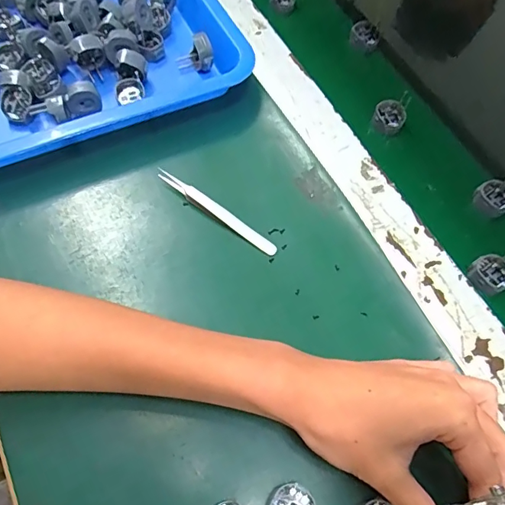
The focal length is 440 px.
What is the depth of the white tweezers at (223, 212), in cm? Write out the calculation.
Edges: (158, 171), (276, 252)
True span across the view ~ 11.2 cm
Apparent span = sqrt((276 - 158)**2 + (252 - 171)**2) = 143 px
Distance = focal length * true span / apparent span = 440 * 11.2 / 143 = 34.5 cm
